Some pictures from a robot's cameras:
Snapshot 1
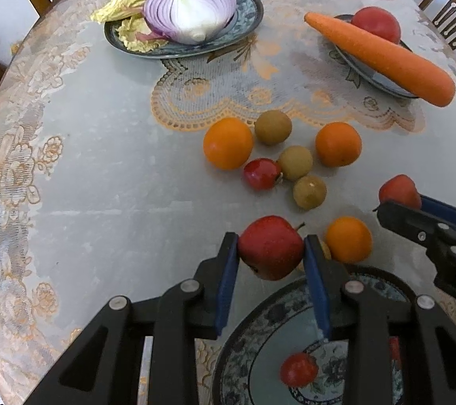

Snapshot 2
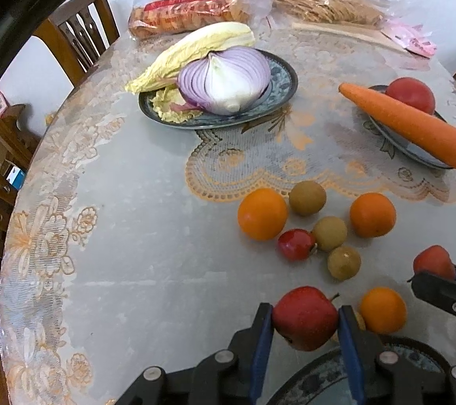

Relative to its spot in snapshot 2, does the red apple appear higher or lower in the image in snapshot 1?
Higher.
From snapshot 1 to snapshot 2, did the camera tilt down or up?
Up.
